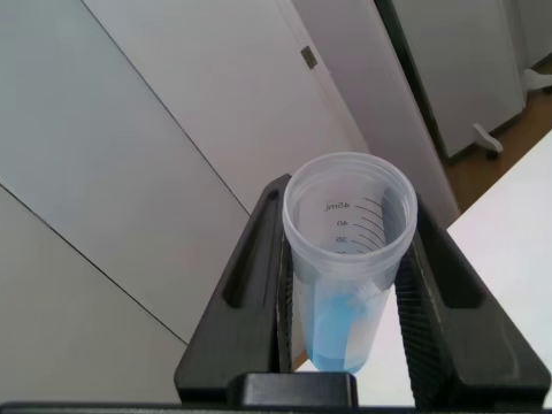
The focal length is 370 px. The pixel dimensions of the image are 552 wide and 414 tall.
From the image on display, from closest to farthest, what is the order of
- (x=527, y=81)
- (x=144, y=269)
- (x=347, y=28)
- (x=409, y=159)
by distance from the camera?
(x=347, y=28)
(x=144, y=269)
(x=409, y=159)
(x=527, y=81)

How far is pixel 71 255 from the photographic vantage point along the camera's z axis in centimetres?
96.3

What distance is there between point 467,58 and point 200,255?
1.275 metres

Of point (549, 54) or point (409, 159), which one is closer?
point (409, 159)

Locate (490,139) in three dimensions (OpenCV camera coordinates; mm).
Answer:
(914, -287, 1511)

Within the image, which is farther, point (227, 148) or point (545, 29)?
point (545, 29)

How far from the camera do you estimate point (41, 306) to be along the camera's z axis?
94.8 centimetres

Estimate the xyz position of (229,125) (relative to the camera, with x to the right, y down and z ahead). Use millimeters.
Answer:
(-114, -202, 936)

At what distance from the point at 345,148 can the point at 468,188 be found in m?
0.873

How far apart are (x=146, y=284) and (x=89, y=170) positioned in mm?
341

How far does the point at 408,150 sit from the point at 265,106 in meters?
0.508

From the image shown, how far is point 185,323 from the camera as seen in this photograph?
1134 millimetres

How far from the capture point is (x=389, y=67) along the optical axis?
0.981 meters

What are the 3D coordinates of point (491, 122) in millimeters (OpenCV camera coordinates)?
(951, -373, 1561)

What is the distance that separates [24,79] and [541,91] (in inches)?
78.49

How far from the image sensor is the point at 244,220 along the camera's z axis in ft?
3.676

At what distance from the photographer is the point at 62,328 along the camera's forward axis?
978 mm

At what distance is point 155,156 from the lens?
0.983 meters

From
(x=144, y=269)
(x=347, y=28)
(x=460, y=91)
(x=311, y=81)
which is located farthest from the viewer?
(x=460, y=91)

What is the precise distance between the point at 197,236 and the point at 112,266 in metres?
0.230

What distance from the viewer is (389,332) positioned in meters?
0.371

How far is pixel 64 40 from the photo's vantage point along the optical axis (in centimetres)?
86.1

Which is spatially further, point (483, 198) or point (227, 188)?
point (227, 188)
